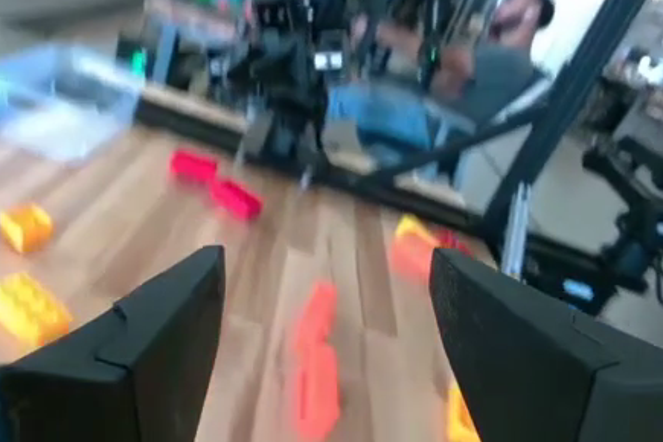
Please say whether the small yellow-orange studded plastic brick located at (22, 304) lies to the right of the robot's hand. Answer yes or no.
No
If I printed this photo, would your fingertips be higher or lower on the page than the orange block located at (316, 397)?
Higher
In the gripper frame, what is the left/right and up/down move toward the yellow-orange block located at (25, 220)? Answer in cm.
Left by 25.7 cm, then down by 12.9 cm
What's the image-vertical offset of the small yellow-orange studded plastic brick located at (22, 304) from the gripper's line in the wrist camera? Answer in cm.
Down by 15.5 cm
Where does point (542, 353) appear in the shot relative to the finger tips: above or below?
Below
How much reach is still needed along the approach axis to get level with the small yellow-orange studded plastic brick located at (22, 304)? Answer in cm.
Approximately 22.0 cm
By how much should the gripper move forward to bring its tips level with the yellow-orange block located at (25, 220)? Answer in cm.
Approximately 31.7 cm
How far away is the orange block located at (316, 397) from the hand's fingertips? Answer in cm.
Approximately 30.5 cm
